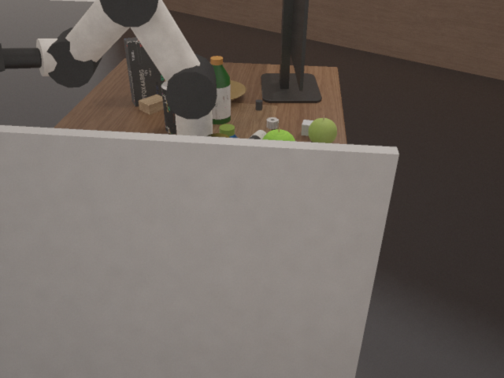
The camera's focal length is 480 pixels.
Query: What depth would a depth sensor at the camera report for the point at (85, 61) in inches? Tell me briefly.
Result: Roughly 39.2 inches.
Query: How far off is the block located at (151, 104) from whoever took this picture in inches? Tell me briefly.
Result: Roughly 50.2 inches.
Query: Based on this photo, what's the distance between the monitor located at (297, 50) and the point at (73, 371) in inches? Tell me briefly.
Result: roughly 34.4 inches
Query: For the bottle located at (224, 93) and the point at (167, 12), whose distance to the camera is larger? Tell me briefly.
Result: The bottle located at (224, 93) is the farther one.
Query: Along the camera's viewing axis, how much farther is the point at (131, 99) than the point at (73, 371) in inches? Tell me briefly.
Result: 16.0 inches, approximately.
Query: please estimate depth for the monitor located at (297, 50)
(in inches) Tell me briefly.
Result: It's about 47.1 inches away.
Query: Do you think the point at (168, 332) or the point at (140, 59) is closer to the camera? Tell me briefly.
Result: Should be the point at (168, 332).
